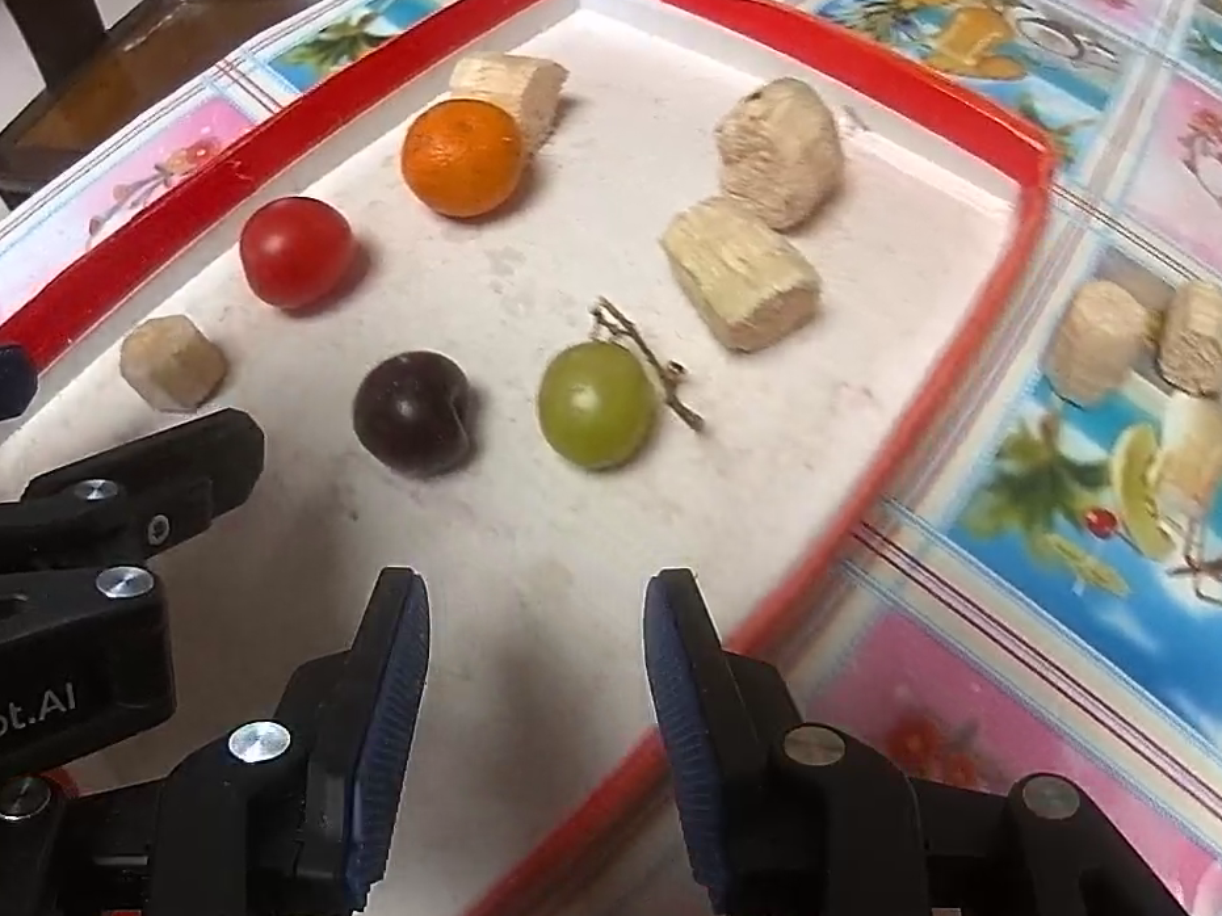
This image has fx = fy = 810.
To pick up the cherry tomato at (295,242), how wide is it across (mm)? Around 31 mm across.
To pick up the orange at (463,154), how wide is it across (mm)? Around 34 mm across.
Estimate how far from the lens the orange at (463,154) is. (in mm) It's roughly 213 mm from the lens.
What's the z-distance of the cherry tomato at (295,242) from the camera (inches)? That's 8.0 in.
